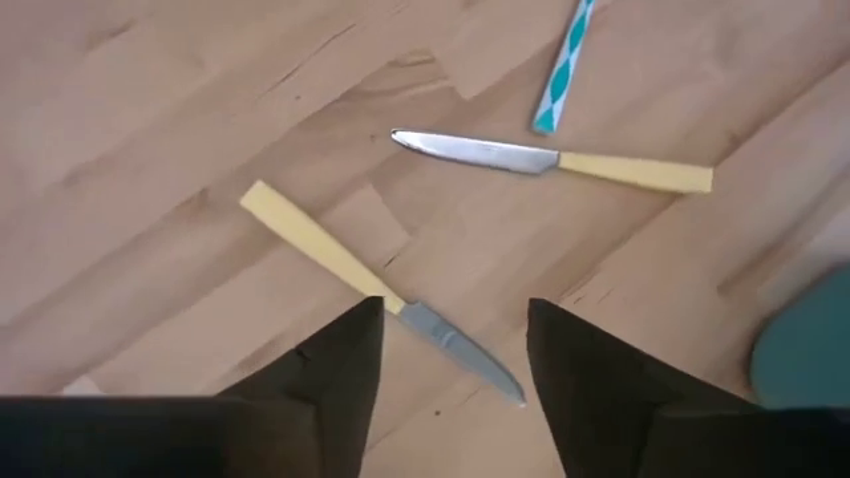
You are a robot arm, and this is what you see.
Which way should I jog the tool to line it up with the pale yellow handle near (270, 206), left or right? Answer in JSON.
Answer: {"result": "left"}
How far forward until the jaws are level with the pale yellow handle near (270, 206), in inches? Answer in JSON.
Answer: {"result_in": 5.3}
